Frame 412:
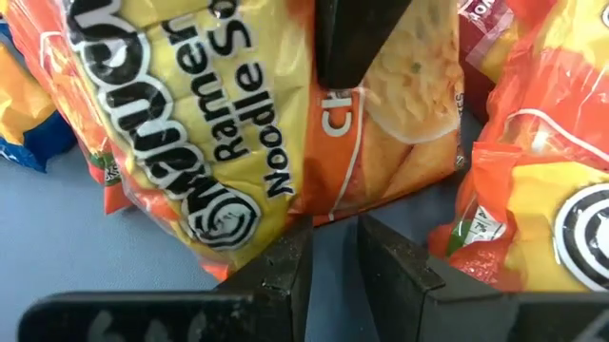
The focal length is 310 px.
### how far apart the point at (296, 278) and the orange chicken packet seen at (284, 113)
40 mm

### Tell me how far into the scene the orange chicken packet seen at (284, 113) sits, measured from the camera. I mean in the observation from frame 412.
78 mm

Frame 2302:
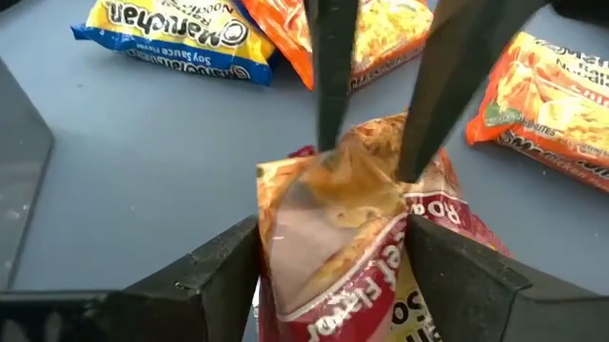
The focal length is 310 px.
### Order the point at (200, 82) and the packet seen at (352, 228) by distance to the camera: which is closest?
The packet seen at (352, 228)

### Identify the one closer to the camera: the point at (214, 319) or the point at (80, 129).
The point at (214, 319)

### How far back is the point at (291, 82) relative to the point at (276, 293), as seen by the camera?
137 mm

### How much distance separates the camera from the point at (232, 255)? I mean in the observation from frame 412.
89 mm

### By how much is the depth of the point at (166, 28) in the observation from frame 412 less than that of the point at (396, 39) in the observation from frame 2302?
152 mm

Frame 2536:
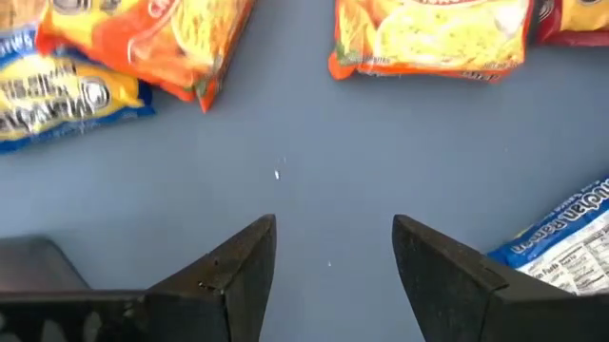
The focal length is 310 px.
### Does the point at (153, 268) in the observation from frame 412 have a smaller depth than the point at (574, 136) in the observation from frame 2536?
Yep

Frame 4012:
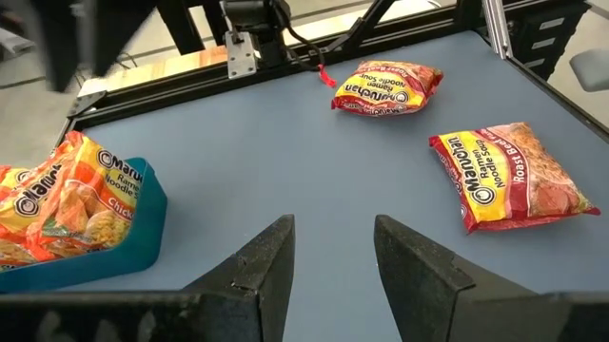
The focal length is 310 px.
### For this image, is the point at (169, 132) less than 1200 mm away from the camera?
Yep

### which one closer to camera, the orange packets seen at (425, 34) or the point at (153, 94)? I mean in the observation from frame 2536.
The orange packets seen at (425, 34)

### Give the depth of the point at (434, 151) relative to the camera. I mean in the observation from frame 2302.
85 mm

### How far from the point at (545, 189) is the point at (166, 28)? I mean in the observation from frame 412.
93 mm

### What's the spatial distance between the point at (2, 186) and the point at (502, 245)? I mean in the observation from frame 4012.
513 mm

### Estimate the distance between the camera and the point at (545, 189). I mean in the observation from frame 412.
74 mm

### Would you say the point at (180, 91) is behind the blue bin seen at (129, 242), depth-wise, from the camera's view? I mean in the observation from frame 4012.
Yep

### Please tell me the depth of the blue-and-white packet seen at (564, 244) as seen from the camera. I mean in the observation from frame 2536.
202 mm

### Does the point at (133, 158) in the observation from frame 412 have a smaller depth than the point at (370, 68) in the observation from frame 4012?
Yep

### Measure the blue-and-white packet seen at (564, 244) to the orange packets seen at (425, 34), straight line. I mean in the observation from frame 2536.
166 mm

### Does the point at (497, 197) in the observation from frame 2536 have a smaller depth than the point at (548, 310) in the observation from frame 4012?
Nope

